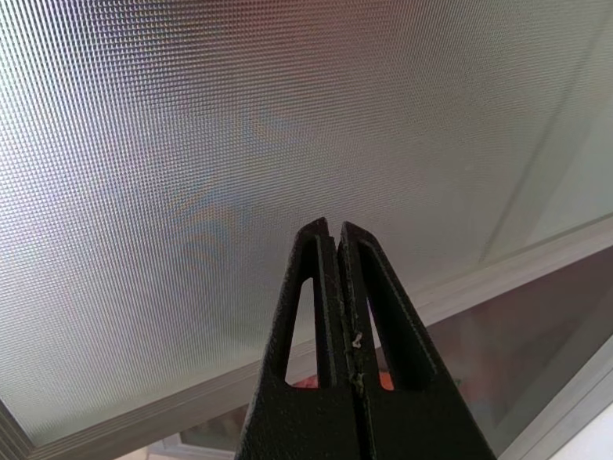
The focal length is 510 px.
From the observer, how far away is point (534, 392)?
0.658 metres

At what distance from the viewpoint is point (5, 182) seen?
0.159 meters

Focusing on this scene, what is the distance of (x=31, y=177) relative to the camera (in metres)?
0.162

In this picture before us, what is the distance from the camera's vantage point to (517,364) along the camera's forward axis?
62.5cm

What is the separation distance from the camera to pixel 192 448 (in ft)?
3.093

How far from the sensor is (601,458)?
2.146 feet

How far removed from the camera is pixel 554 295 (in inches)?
21.05
